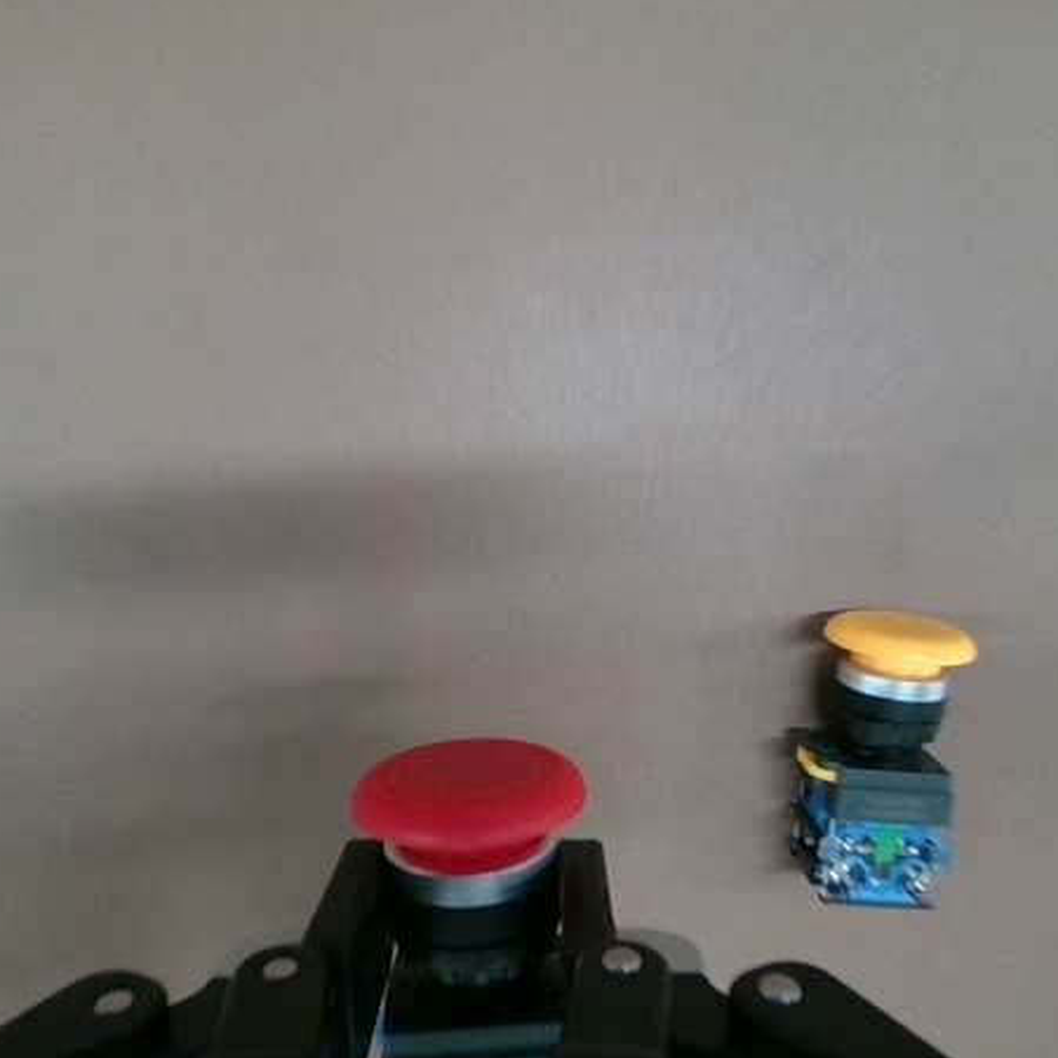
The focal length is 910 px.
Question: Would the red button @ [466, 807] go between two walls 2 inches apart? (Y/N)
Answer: Y

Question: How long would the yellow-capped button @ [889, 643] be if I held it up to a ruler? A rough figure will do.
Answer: Around 4 centimeters

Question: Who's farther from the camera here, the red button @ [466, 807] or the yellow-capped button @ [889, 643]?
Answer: The yellow-capped button

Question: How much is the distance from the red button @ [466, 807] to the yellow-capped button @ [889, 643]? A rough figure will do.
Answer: Around 14 centimeters

